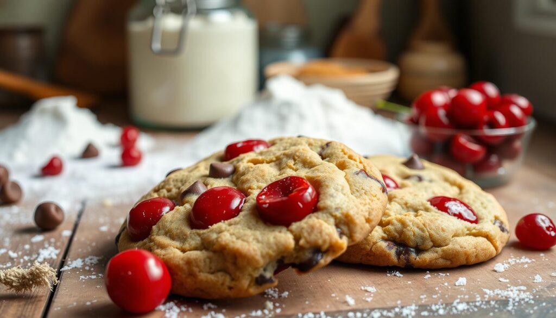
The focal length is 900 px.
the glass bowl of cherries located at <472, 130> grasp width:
2.8 in
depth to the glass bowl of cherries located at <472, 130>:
19.1 in
